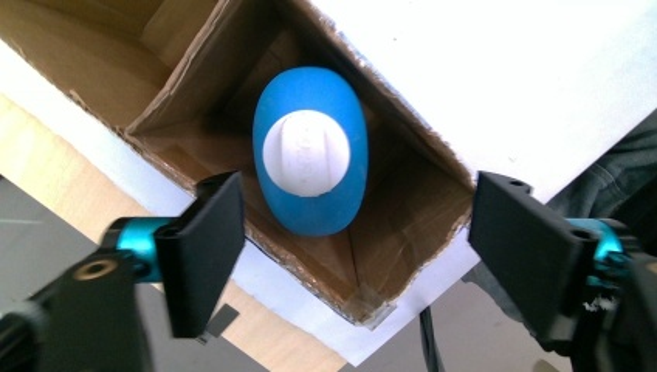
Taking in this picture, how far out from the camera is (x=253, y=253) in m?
0.353

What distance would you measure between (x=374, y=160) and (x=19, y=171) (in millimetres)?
352

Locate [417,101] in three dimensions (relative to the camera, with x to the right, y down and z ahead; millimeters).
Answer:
(82, -78, 310)

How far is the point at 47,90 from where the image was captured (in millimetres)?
308

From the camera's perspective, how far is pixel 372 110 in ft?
0.987

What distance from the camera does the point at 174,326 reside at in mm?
75

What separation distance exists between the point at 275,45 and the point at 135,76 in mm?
120

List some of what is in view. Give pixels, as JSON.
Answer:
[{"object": "bottle", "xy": [312, 161]}, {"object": "box", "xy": [388, 233]}]

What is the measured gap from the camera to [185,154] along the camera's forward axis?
17.7 centimetres

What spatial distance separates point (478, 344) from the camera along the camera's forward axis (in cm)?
115.8

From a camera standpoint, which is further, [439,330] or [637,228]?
[439,330]

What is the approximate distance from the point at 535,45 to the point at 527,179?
0.123m

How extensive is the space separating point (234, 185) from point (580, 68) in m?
0.342

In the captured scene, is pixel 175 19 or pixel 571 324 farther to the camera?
pixel 175 19

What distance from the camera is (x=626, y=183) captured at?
1.423 ft

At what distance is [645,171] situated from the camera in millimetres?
426

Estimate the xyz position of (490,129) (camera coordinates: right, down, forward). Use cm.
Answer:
(15.3, -5.4, 31.7)

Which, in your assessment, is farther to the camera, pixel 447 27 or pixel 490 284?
pixel 490 284
